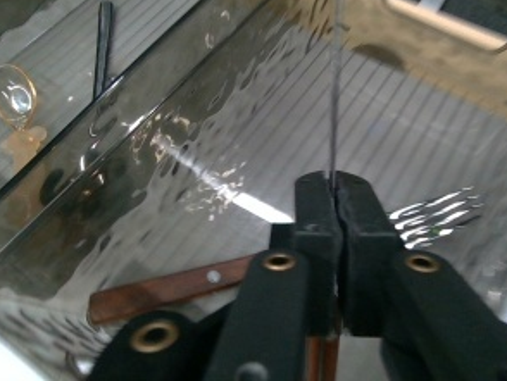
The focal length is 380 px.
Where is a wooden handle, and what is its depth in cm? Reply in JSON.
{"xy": [168, 288], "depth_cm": 18.3}
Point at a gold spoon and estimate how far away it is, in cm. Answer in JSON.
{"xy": [14, 97], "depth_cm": 25.1}
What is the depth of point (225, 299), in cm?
18.8
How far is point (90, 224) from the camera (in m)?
0.196
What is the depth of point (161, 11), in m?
0.288
